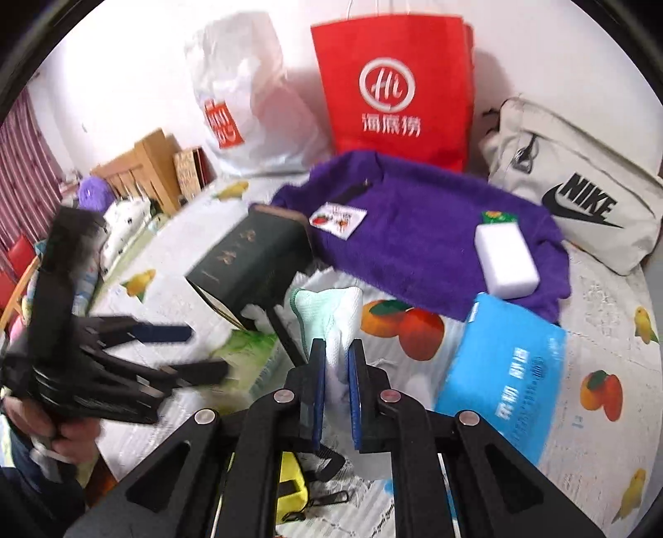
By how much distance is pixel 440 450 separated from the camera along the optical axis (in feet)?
0.208

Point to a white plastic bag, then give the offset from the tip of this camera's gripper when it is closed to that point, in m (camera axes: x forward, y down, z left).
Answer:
(249, 103), offset (0.177, -0.311, 0.136)

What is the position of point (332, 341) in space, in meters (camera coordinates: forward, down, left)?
(0.113, 0.027, 0.002)

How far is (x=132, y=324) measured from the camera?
0.162 metres

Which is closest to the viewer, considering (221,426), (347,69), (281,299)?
(221,426)

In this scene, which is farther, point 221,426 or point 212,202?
point 212,202

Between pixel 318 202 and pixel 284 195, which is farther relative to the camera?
pixel 318 202

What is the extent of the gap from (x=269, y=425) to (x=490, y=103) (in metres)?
0.520

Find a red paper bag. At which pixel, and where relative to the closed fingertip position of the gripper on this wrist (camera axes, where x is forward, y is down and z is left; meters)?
(394, 82), offset (0.140, -0.314, -0.079)

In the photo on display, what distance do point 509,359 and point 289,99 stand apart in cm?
45.9

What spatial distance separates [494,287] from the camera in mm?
206

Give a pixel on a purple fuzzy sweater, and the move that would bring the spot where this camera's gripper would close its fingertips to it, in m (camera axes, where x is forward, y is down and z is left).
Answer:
(413,231), offset (0.166, -0.096, -0.092)

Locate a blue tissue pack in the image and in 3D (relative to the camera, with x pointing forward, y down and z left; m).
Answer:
[502,372], at (0.128, 0.057, -0.104)

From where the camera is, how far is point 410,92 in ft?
0.889

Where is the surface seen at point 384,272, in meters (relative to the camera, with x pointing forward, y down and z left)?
(0.236, -0.009, -0.045)

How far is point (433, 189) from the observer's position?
343mm

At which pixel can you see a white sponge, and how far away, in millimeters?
[506,260], 202 millimeters

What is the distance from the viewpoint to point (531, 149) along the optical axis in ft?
0.783

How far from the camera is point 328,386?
0.108 m

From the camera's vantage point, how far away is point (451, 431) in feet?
0.212

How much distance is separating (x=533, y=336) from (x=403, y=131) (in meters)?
0.326

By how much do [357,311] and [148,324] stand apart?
0.181 metres

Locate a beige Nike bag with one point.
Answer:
(580, 198)
